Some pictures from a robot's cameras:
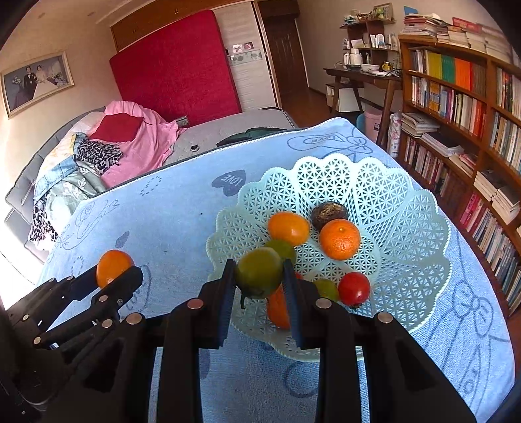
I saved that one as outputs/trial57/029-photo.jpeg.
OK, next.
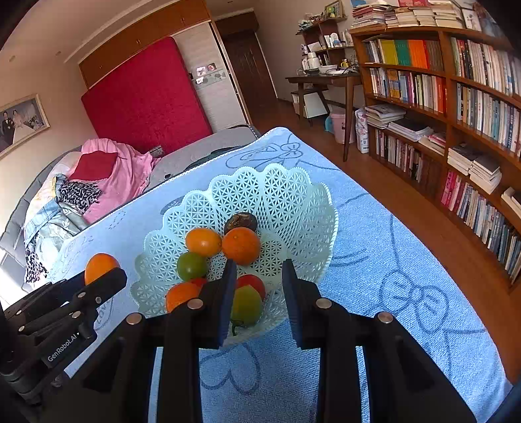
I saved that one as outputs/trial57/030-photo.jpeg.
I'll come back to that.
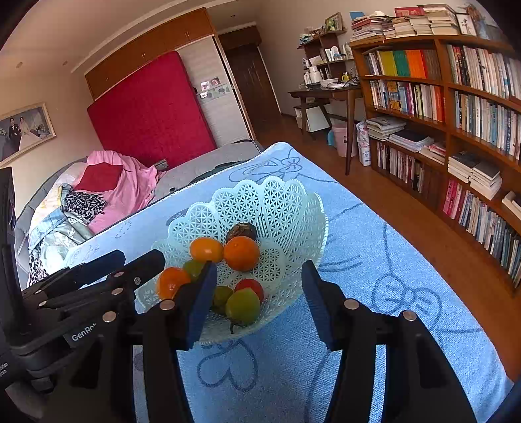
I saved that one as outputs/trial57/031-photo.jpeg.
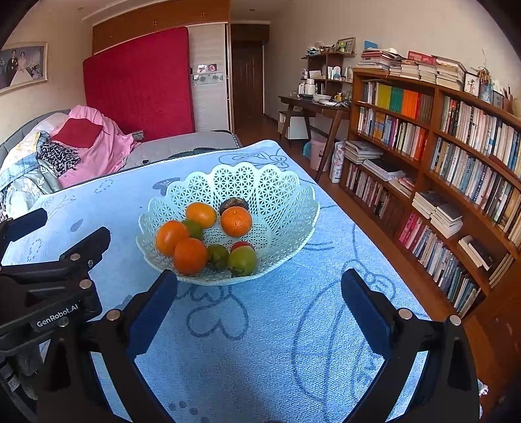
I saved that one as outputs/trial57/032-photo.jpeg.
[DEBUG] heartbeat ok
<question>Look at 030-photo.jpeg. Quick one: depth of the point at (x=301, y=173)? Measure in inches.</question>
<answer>8.1</answer>
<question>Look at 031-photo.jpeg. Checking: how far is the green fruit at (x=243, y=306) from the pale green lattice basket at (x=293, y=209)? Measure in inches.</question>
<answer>5.0</answer>
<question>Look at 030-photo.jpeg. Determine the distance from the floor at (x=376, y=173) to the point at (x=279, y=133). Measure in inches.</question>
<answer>50.0</answer>
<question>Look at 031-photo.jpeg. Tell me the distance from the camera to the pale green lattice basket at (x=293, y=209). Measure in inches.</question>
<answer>9.2</answer>
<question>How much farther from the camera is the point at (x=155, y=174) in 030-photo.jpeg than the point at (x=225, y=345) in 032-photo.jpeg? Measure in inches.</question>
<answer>59.6</answer>
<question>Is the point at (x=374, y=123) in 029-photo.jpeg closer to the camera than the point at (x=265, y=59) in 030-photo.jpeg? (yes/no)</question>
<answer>Yes.</answer>
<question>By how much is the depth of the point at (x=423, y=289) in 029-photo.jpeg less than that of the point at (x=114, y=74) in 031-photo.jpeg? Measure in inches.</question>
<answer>79.6</answer>
